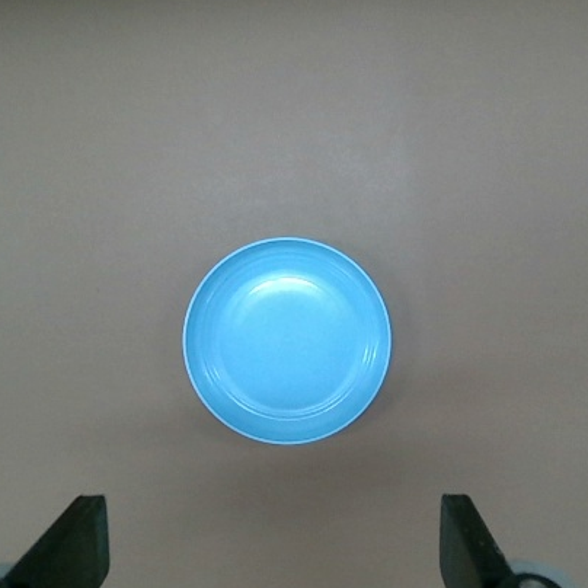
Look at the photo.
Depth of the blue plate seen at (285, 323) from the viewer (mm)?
554 mm
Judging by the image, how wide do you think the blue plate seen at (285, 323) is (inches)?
7.8 in
